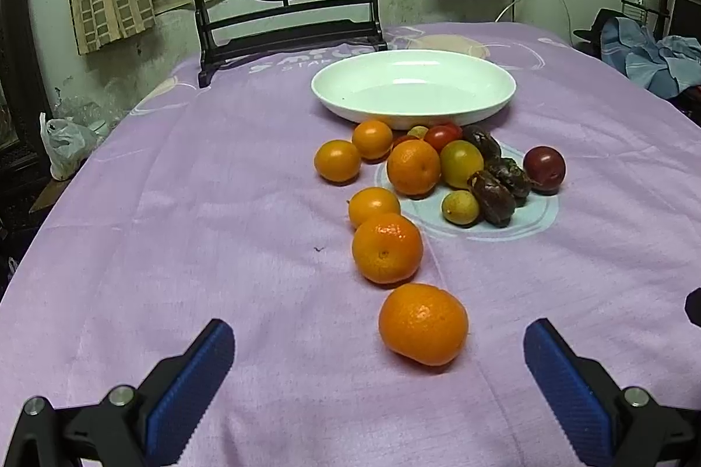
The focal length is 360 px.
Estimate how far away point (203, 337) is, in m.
0.093
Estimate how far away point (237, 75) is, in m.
0.573
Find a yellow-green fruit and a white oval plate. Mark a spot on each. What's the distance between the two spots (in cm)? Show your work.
Yellow-green fruit: pixel (460, 208), depth ≈ 25.0 cm
White oval plate: pixel (405, 89), depth ≈ 45.8 cm
Offset across the image ≈ 16.6 cm
Depth offset = 45.8 - 25.0 = 20.8 cm
Distance = sqrt(offset across the image^2 + depth offset^2) = sqrt(16.6^2 + 20.8^2) = 26.6 cm
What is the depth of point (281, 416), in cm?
15.4
